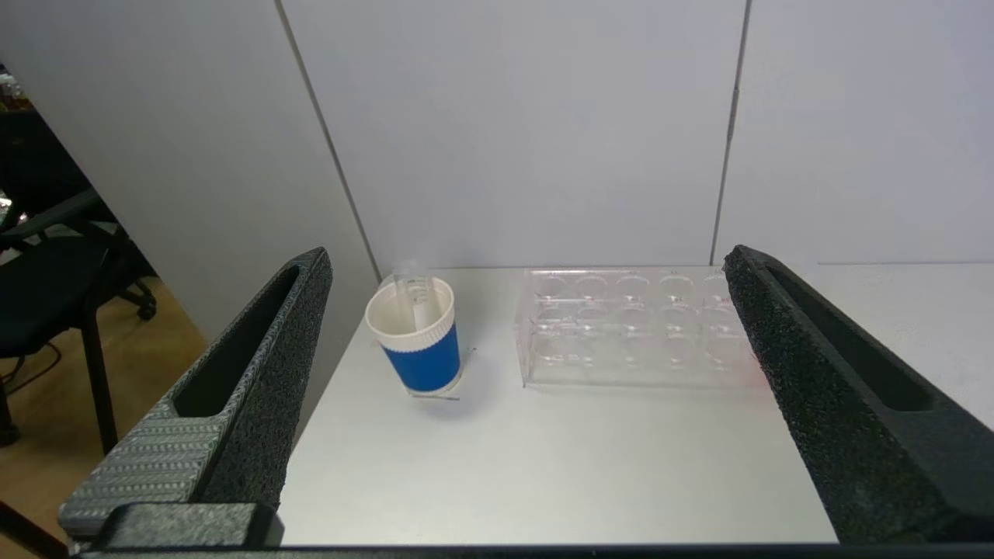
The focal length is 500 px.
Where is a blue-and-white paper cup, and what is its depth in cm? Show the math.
Position in the image: (422, 352)
Edges: (378, 341), (456, 334)
Size in the image = √((456 - 378)² + (341 - 334)²) = 78 px
Actual size ≈ 6.9 cm
Depth = focal length × actual size / size in the image = 500 × 6.9 / 78 = 44.2 cm
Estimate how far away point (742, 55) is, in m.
0.423
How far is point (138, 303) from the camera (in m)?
2.155
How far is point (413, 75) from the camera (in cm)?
49.2
